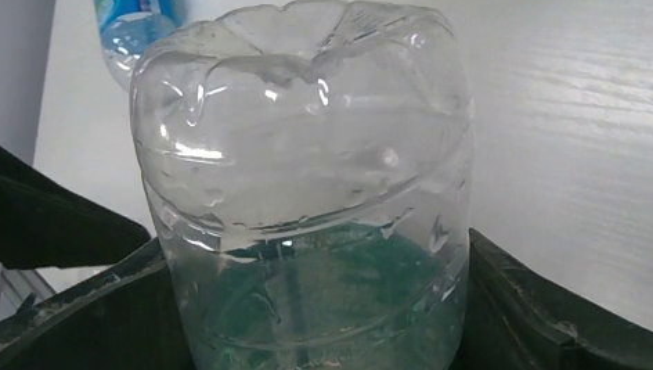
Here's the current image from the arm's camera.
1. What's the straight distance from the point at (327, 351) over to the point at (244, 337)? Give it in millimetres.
Best guess: 13 millimeters.
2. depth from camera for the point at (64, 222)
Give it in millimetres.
Somewhere near 249 millimeters.
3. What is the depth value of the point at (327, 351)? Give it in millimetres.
Roughly 93 millimeters from the viewpoint.
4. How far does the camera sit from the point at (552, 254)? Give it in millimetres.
268 millimeters.
